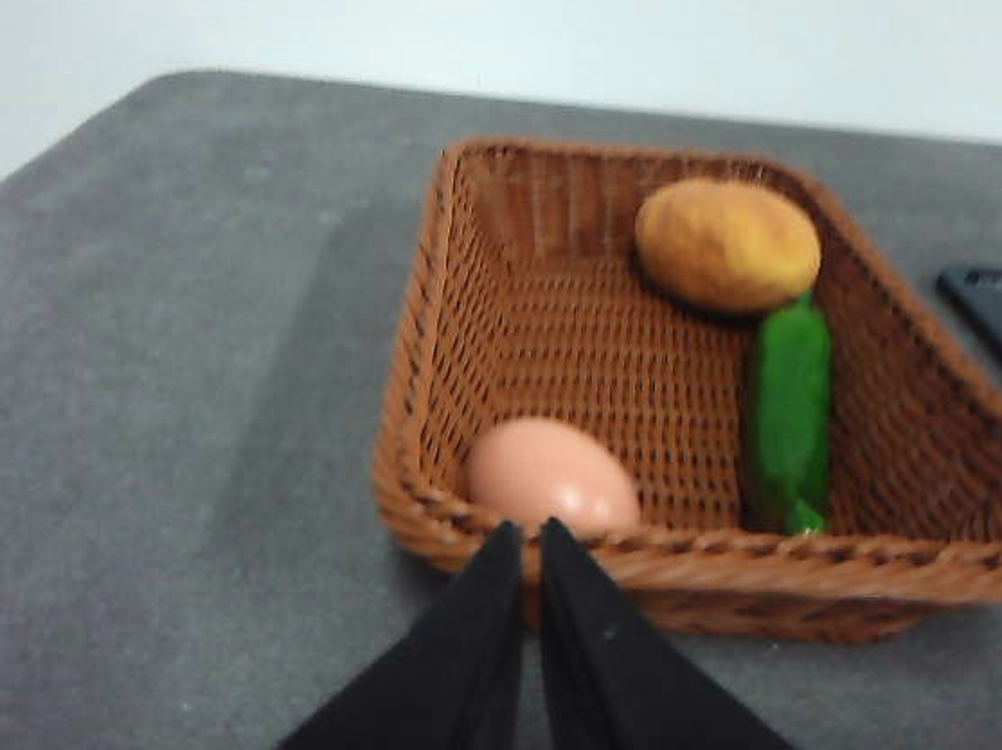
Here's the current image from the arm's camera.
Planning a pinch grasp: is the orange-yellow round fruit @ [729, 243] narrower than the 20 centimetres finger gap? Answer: yes
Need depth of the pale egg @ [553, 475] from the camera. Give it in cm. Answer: 23.6
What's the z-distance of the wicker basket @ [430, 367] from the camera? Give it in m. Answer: 0.257
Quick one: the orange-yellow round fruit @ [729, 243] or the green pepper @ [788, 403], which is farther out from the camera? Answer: orange-yellow round fruit
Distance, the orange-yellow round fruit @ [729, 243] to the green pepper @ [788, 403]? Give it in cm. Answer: 8.5
